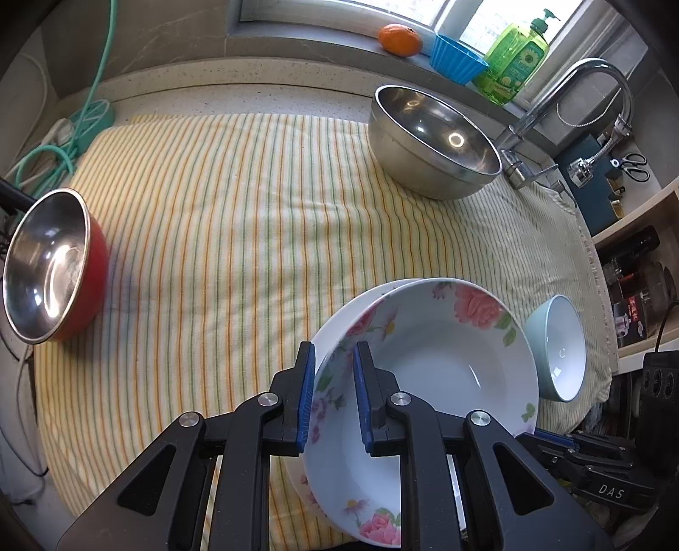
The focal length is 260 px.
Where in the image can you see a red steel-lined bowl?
[47,267]

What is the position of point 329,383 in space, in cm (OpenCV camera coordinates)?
(-0.3, 5.0, 12.1)

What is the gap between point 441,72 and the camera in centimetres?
32.7

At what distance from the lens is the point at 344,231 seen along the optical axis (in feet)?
0.685

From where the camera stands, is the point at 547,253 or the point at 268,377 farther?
the point at 547,253

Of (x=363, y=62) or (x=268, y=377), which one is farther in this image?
(x=363, y=62)

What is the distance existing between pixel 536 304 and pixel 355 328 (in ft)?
0.907

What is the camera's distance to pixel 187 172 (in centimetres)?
19.3

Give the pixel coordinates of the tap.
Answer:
(547,101)

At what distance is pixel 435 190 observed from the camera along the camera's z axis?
21.4 cm

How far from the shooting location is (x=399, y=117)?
23.3 cm

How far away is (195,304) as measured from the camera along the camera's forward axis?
0.537ft

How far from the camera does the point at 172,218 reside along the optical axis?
0.584 feet

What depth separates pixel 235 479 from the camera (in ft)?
0.146

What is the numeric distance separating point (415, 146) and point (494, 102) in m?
0.422

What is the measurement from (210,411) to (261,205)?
16.0 cm

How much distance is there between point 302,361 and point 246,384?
79mm

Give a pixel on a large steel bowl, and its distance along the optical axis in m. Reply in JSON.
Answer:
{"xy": [433, 140], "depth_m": 0.246}

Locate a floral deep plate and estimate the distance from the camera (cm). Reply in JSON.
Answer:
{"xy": [429, 373], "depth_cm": 16.1}

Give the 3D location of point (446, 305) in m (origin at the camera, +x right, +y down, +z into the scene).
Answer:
(0.072, 0.015, 0.157)

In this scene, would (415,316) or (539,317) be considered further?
(539,317)
